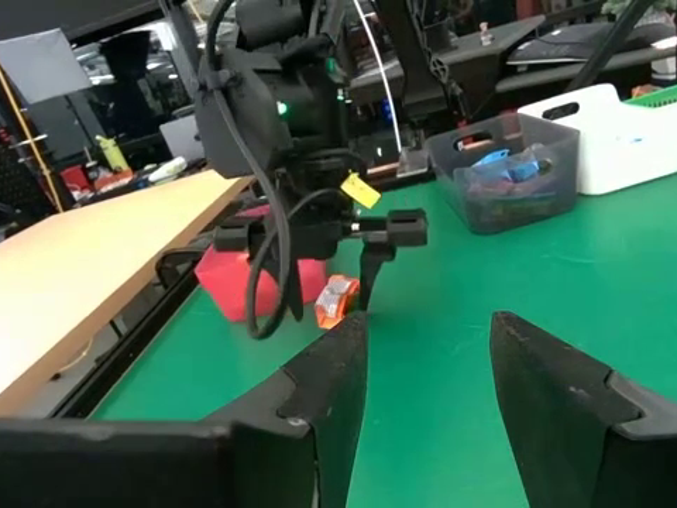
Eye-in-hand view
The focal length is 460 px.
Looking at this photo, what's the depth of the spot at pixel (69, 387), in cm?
47.0 cm
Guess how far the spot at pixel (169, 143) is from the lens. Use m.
2.360 m
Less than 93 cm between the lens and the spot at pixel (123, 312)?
yes
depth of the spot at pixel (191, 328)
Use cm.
51.6 cm
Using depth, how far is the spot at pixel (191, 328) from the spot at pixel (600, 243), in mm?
431 mm
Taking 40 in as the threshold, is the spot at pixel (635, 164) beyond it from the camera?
no
